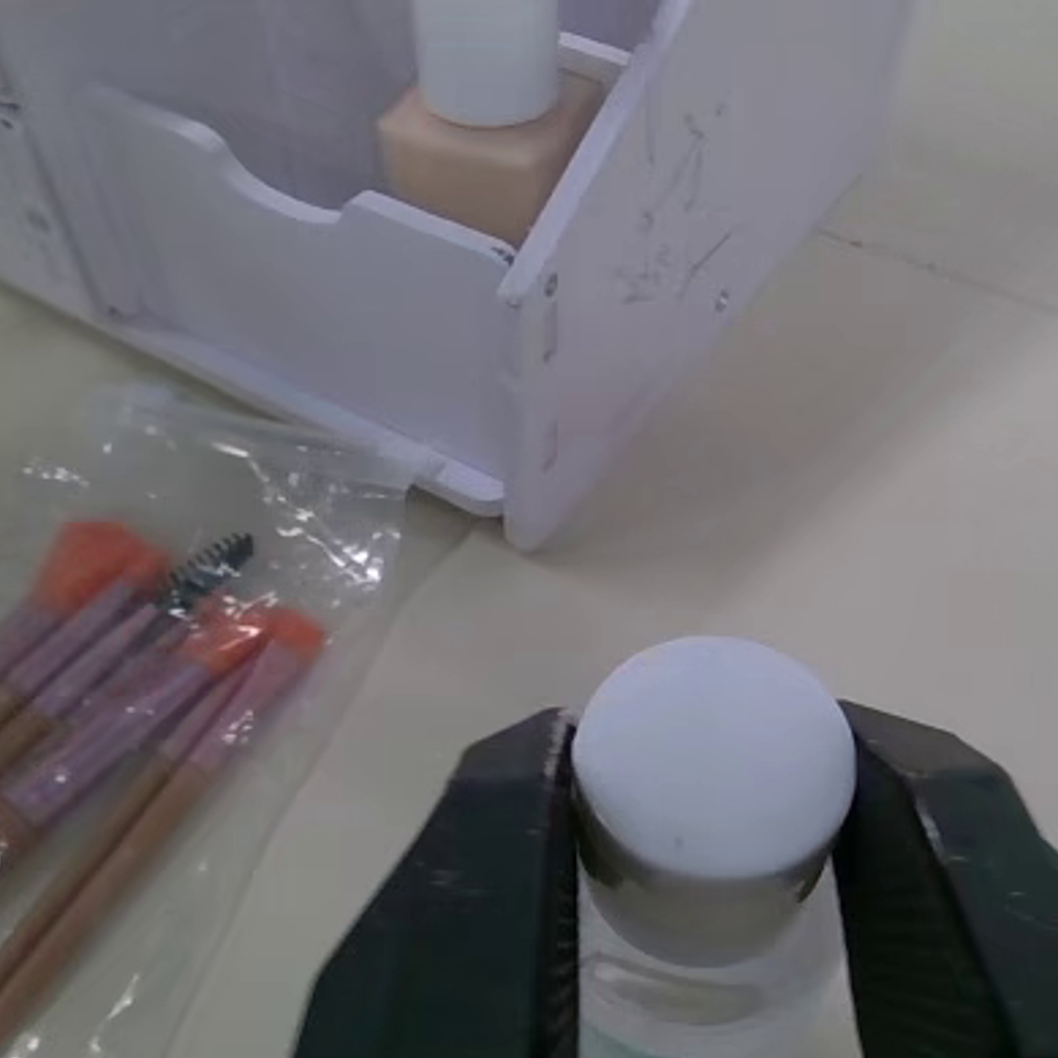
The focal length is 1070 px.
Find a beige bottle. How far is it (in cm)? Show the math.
Position in the image: (482, 137)
Edge pixels: (416, 86), (580, 137)
Span in pixels = sqrt((580 - 416)^2 + (137 - 86)^2) = 172 px
Real span ≈ 3.0 cm
Depth = focal length * real span / span in pixels = 1070 * 3.0 / 172 = 18.7 cm
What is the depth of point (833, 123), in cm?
27.2
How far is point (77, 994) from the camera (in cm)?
17.1
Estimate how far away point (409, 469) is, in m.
0.228
